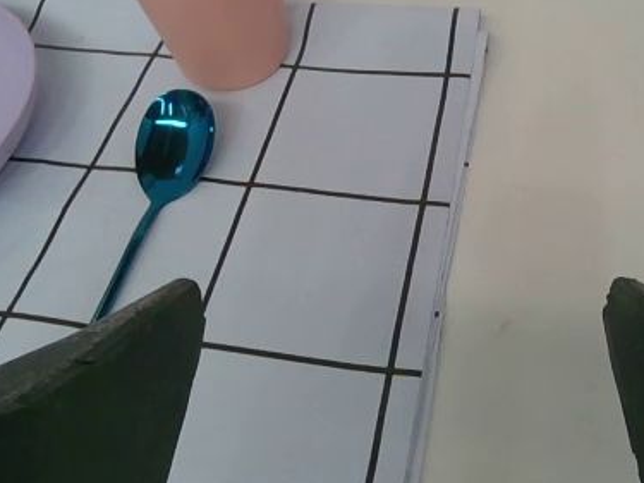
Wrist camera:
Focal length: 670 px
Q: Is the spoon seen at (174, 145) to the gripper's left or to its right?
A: Left.
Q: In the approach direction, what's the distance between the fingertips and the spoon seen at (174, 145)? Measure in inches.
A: 5.5 inches.
